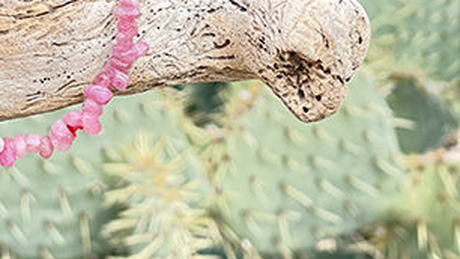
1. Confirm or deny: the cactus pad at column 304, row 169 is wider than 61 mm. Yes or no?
Yes
